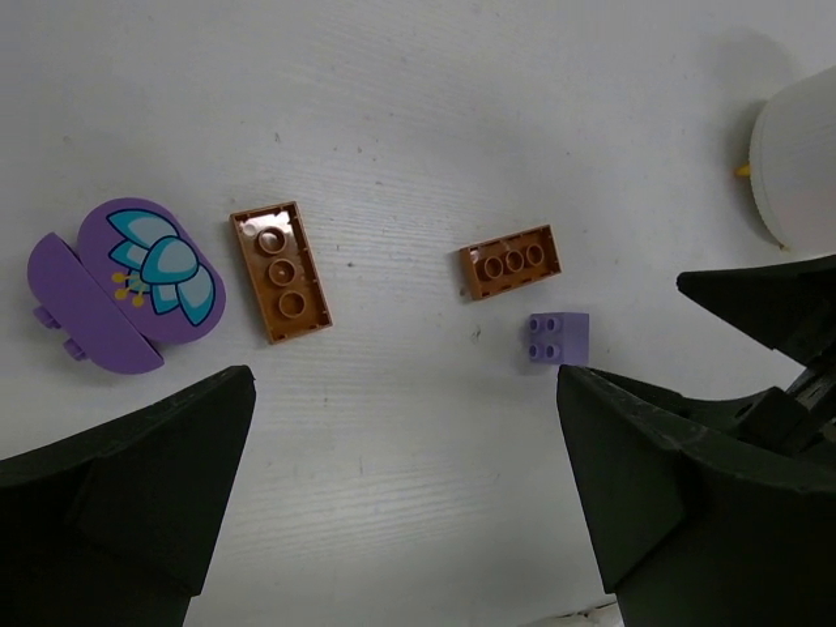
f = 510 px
the purple brick near 558,336 grip opening: 35 mm.
the purple brick near 558,336 distance from lens: 302 mm.
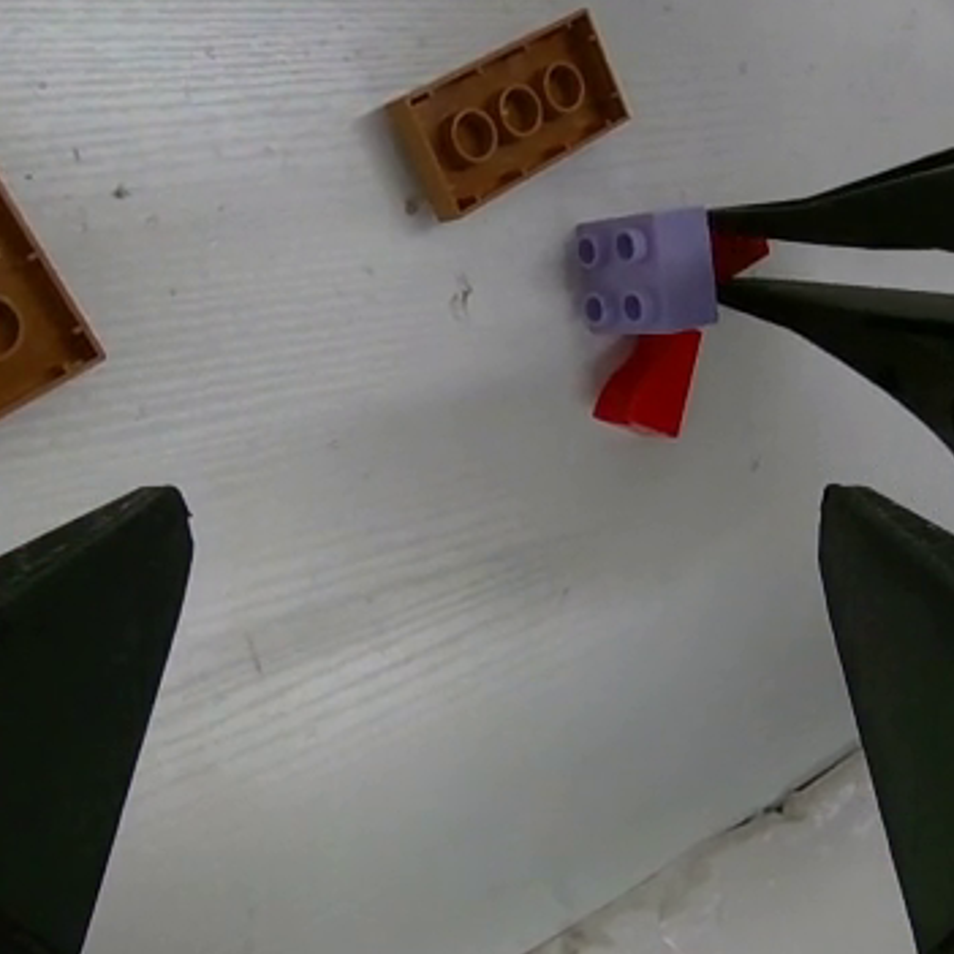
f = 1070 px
the purple brick near 648,281 distance from lens: 277 mm.
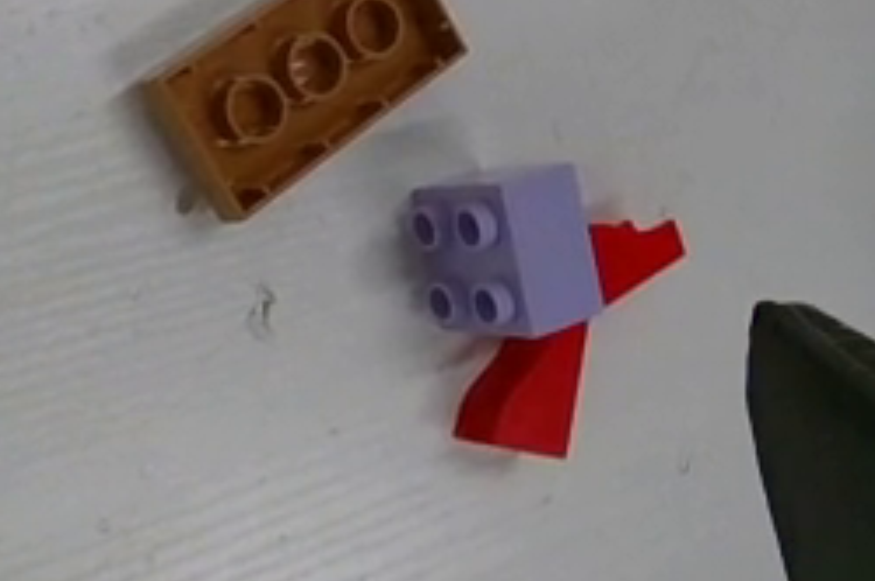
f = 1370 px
the purple brick near 502,236 distance from lens: 269 mm.
